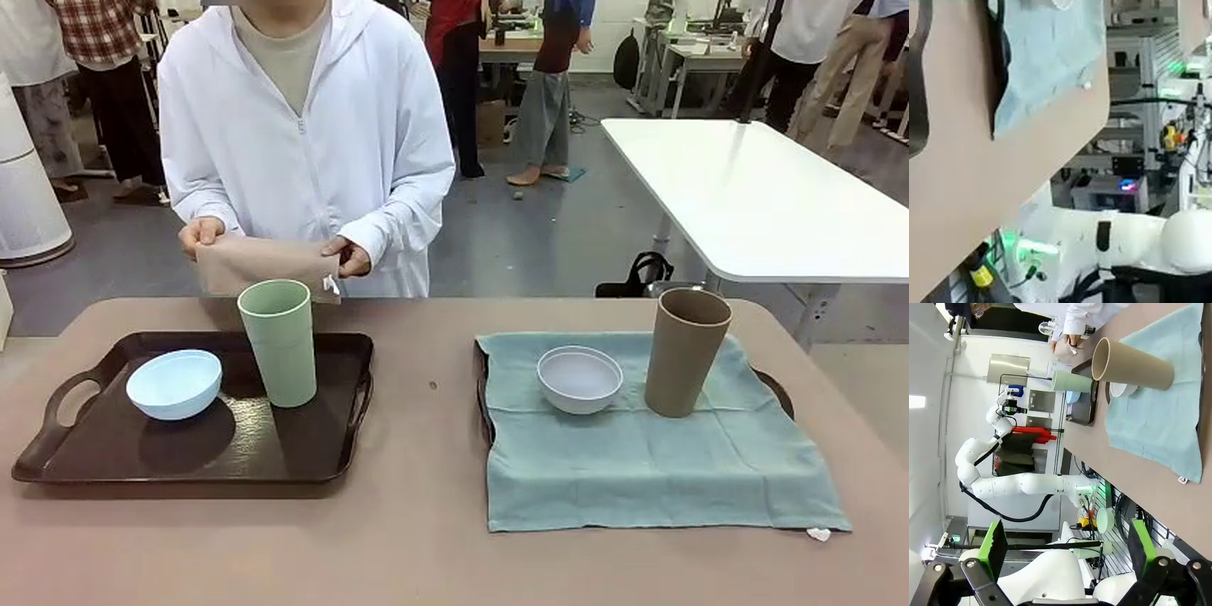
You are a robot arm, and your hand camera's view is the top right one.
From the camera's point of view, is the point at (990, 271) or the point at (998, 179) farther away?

The point at (990, 271).

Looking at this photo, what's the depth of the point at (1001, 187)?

87.4 centimetres.

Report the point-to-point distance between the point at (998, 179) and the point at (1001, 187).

1.6 centimetres.

